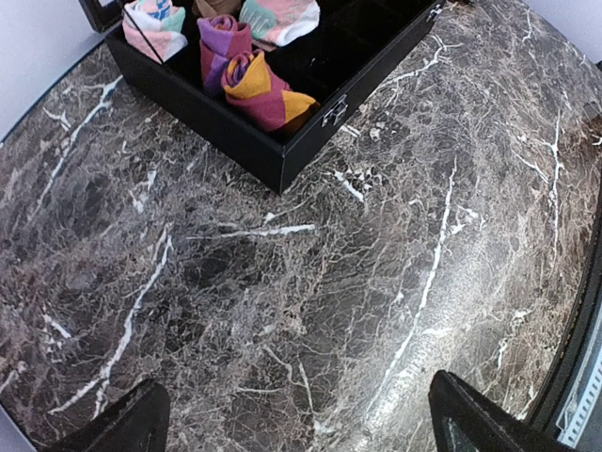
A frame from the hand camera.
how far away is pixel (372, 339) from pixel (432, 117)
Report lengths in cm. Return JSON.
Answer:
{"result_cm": 25.6}
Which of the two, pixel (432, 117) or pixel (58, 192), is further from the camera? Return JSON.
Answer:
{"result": "pixel (432, 117)"}
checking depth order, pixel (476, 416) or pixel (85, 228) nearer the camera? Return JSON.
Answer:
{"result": "pixel (476, 416)"}
